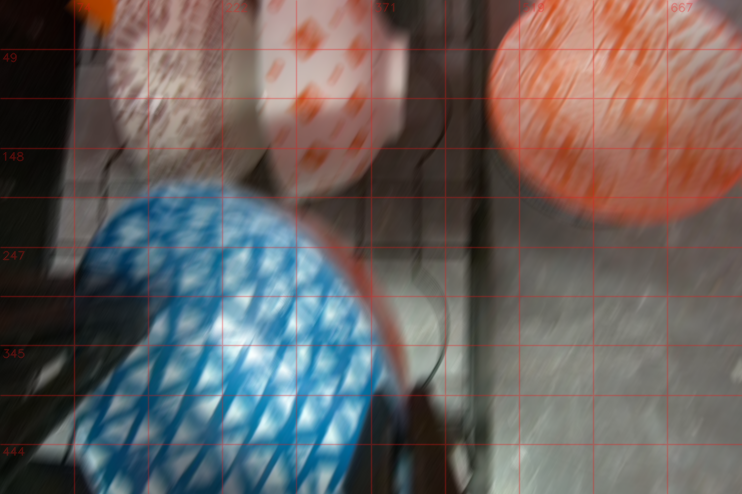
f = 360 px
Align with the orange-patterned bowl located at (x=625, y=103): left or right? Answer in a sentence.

Relative to the gripper, the orange-patterned bowl located at (x=625, y=103) is on the right.

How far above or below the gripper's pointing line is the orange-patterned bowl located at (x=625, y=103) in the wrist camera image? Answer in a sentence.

According to the wrist camera, the orange-patterned bowl located at (x=625, y=103) sits relative to the claw's center line at 4.2 cm up.

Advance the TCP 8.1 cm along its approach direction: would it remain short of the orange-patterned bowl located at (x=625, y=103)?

Yes.

